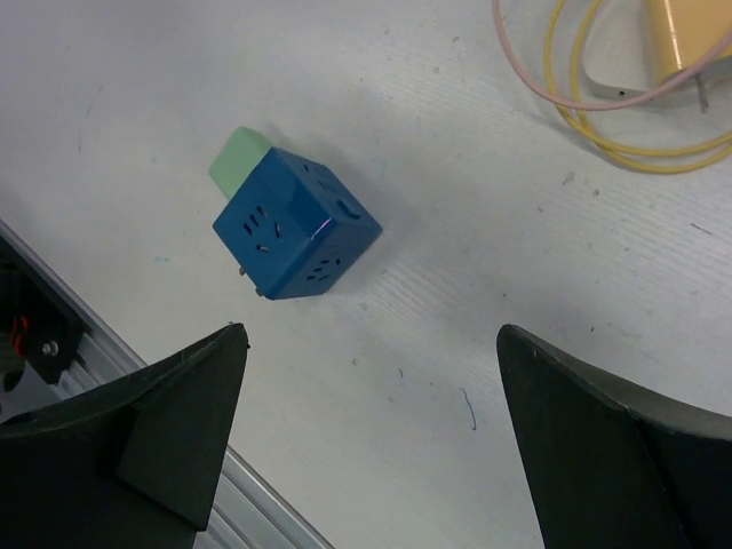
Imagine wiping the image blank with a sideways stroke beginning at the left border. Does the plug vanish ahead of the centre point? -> Yes
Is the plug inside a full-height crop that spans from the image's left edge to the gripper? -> Yes
